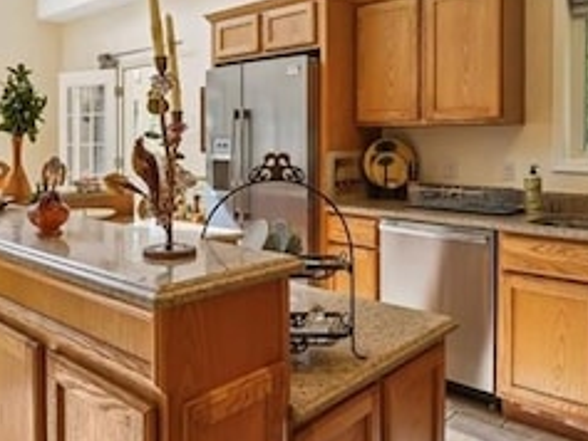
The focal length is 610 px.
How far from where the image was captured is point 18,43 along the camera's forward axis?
6.35m

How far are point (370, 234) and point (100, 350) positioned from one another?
2242mm

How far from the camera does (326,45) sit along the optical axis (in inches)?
134

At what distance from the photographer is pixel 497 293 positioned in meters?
2.86

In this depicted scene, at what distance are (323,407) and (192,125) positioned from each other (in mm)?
4415

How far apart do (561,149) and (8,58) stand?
18.6 ft

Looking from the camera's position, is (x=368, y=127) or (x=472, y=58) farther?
(x=368, y=127)

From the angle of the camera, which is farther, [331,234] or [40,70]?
[40,70]

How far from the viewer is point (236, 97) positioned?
3852 mm

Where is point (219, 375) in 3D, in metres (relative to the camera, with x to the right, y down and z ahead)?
(-0.14, 0.27, 1.14)

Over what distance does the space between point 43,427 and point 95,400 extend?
0.85 ft

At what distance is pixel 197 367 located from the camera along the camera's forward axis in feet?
3.62

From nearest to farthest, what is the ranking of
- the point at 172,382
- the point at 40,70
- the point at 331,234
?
the point at 172,382, the point at 331,234, the point at 40,70

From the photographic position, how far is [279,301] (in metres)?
1.24

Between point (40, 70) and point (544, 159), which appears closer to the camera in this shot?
point (544, 159)

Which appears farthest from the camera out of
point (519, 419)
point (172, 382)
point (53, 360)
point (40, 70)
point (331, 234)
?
point (40, 70)

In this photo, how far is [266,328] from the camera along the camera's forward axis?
122 cm

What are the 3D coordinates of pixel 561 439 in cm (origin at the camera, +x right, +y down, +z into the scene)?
(113, 90, 280)

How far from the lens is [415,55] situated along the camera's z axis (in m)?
3.34

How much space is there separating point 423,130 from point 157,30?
9.23ft

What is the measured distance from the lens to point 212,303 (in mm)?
1114

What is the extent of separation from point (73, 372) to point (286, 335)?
0.43m

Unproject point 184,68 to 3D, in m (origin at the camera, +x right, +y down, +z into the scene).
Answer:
(-1.00, -1.40, 5.25)
